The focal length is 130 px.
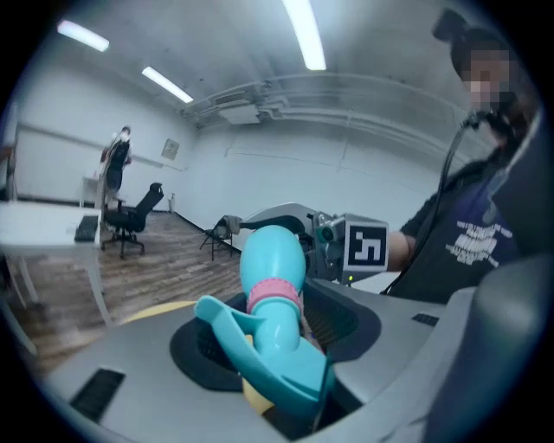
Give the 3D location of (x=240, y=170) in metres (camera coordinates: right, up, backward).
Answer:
(-1.000, 1.329, -3.349)

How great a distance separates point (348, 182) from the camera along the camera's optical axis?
2.372m

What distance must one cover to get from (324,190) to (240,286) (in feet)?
7.830

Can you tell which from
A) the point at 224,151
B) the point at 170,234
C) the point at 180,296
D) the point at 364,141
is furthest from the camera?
the point at 224,151

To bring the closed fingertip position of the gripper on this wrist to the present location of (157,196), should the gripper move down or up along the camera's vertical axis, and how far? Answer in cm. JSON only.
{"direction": "up", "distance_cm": 47.7}

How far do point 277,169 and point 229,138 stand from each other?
2.113 m

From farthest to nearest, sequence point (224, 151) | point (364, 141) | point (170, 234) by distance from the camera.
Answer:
point (224, 151), point (170, 234), point (364, 141)

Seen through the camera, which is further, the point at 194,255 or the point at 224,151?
the point at 224,151

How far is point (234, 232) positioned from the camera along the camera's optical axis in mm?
2637

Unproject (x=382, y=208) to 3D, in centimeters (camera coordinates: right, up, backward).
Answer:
(201.8, 20.9, -211.8)

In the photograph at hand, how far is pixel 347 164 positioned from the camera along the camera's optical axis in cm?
237.6

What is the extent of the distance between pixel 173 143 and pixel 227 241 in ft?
13.664

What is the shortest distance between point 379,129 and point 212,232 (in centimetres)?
377.5

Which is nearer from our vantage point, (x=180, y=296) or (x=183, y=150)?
(x=180, y=296)

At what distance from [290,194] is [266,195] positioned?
588 mm

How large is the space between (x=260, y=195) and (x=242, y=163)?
3.635 feet

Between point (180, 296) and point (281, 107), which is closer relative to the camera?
point (180, 296)

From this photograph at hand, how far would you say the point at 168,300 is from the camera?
1133 millimetres

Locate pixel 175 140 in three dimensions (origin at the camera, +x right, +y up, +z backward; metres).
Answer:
(-3.705, 2.891, -3.609)

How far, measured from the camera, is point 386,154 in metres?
2.059

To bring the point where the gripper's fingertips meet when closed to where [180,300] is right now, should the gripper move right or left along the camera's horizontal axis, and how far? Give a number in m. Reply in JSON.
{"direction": "left", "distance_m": 1.189}

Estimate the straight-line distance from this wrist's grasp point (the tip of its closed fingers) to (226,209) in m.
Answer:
3.648

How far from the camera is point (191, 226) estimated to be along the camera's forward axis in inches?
155.27

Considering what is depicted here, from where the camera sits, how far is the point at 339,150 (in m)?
2.431

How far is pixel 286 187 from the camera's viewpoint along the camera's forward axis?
284.8 centimetres

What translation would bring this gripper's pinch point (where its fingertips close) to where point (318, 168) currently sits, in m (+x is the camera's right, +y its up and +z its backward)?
(0.860, 1.149, -2.491)

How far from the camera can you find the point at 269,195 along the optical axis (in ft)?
9.801
